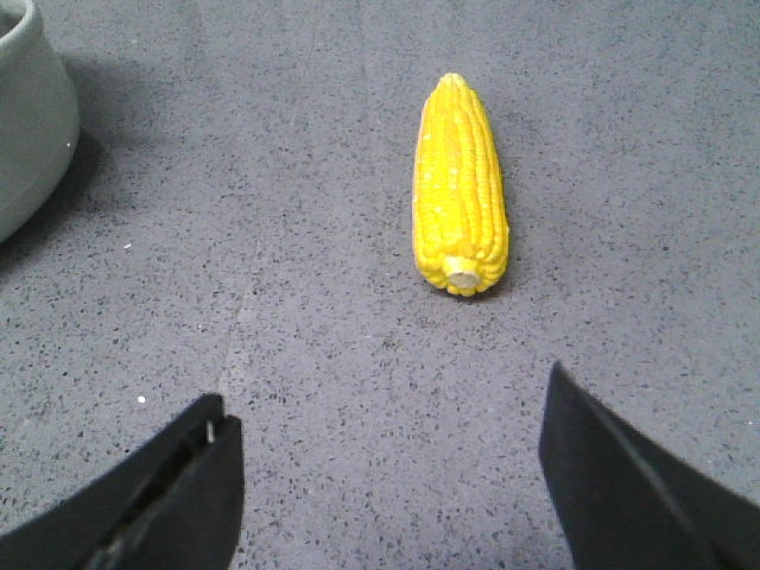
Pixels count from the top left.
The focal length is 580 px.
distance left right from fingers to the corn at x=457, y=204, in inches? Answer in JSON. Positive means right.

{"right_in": 1.5}

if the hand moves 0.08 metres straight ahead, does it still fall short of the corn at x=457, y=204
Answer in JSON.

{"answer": true}

